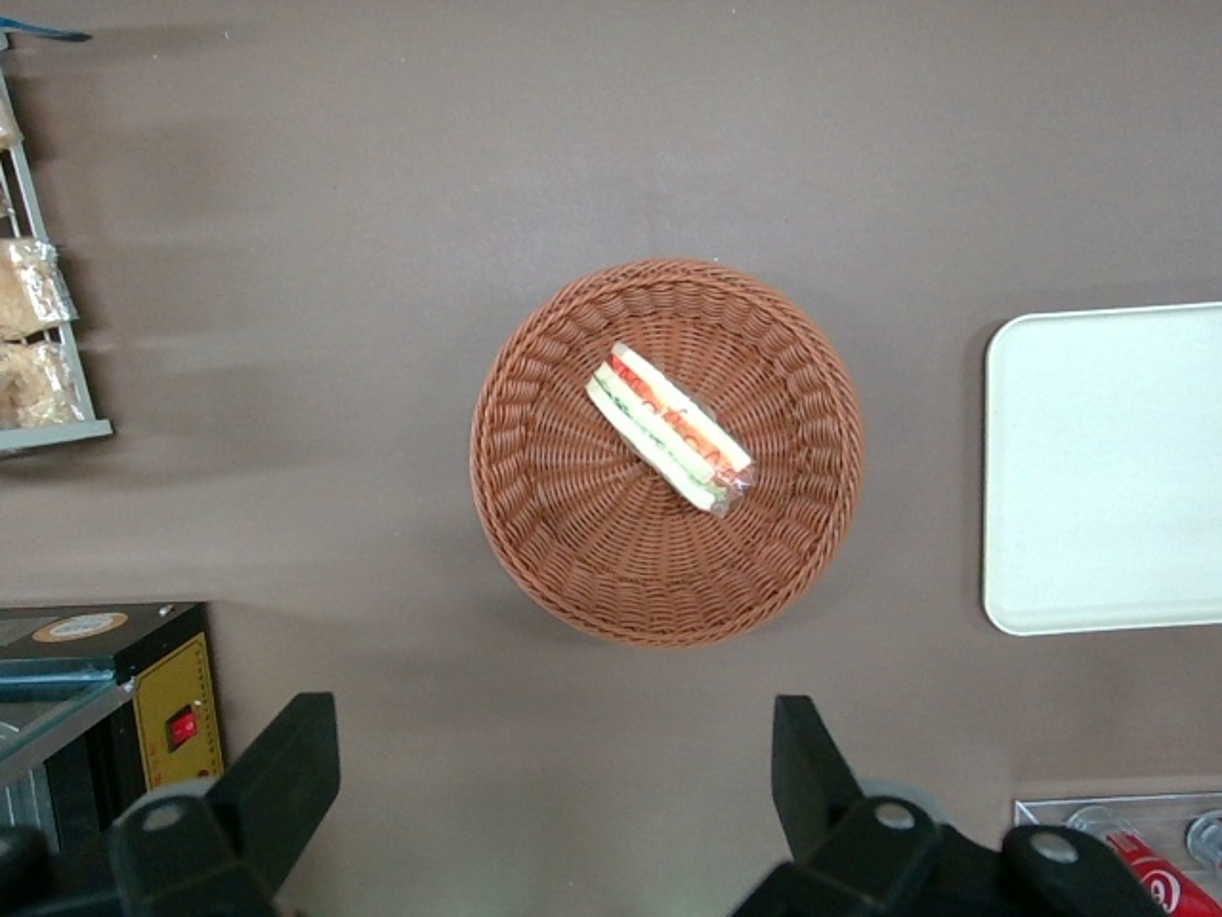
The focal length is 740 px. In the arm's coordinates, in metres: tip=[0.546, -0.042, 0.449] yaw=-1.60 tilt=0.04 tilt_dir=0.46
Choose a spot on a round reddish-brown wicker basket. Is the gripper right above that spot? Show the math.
Round reddish-brown wicker basket: at (552, 516)
Where the gripper would land: (609, 465)
Offset right in the image ≈ -0.047 m
Offset up in the image ≈ -0.042 m
Image right, in the arm's axes = (cos(yaw), sin(yaw)) = (cos(-1.60), sin(-1.60)) = (-0.029, -1.000)
Image up, in the arm's axes = (-sin(yaw), cos(yaw)) = (1.000, -0.029)
Move = offset right × image right + offset up × image up = -0.047 × (-0.029, -1.000) + (-0.042) × (1.000, -0.029) = (-0.041, 0.048) m
New position = tip + move = (0.546, -0.042) + (-0.041, 0.048) = (0.505, 0.006) m
Length of the move = √((-0.041)² + 0.048²) = 0.063 m
Lined up (within 0.02 m)? 0.063 ≥ 0.02, so no
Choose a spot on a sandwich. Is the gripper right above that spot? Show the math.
Sandwich: at (669, 428)
Where the gripper would land: (609, 465)
Offset right in the image ≈ 0.043 m
Offset up in the image ≈ 0.035 m
Image right, in the arm's axes = (cos(yaw), sin(yaw)) = (cos(-1.60), sin(-1.60)) = (-0.029, -1.000)
Image up, in the arm's axes = (-sin(yaw), cos(yaw)) = (1.000, -0.029)
Move = offset right × image right + offset up × image up = 0.043 × (-0.029, -1.000) + 0.035 × (1.000, -0.029) = (0.034, -0.044) m
New position = tip + move = (0.546, -0.042) + (0.034, -0.044) = (0.580, -0.086) m
Length of the move = √(0.034² + (-0.044)²) = 0.056 m
Lined up (within 0.02 m)? 0.056 ≥ 0.02, so no
